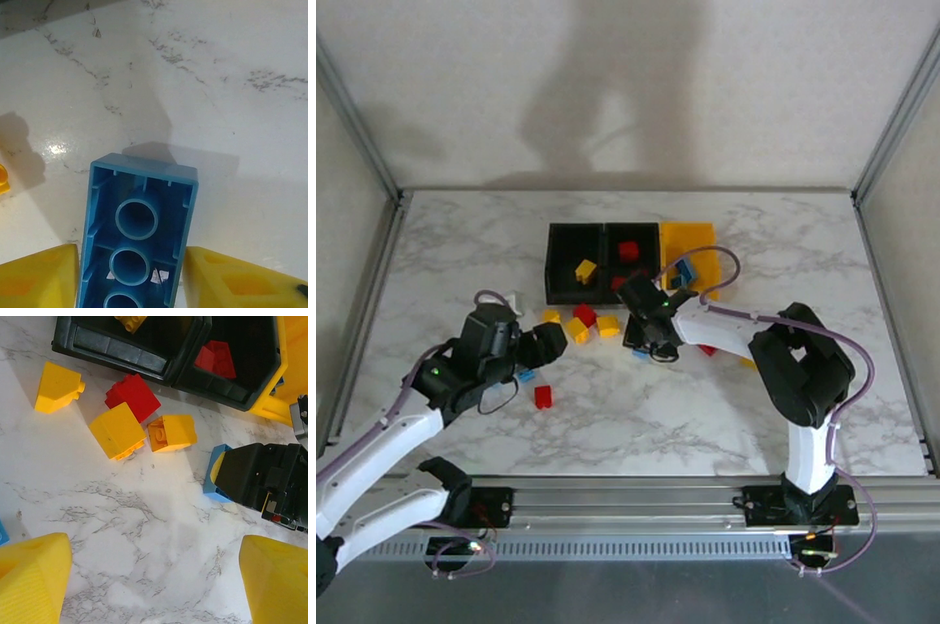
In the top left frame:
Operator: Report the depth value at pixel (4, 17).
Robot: Close to 9.9 cm.
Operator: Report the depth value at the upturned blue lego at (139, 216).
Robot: Close to 8.9 cm.
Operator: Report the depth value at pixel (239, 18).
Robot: Close to 8.8 cm.
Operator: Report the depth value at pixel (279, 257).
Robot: Close to 9.8 cm.
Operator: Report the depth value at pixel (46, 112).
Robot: Close to 10.2 cm.
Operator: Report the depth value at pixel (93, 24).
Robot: Close to 9.5 cm.
